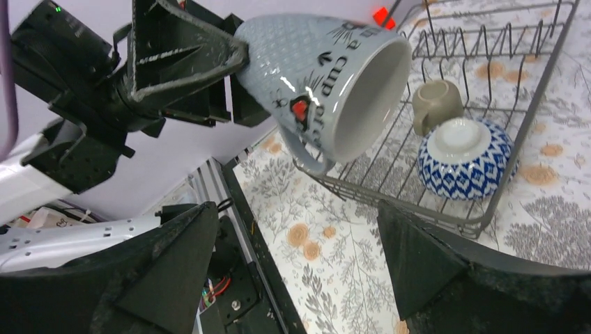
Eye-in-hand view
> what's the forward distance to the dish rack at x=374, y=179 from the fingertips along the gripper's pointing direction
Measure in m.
0.212
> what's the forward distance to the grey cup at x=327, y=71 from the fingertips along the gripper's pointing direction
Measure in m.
0.034
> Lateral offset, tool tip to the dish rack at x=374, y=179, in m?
right: 0.120
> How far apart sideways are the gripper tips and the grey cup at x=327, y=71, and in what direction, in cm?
right: 1.3
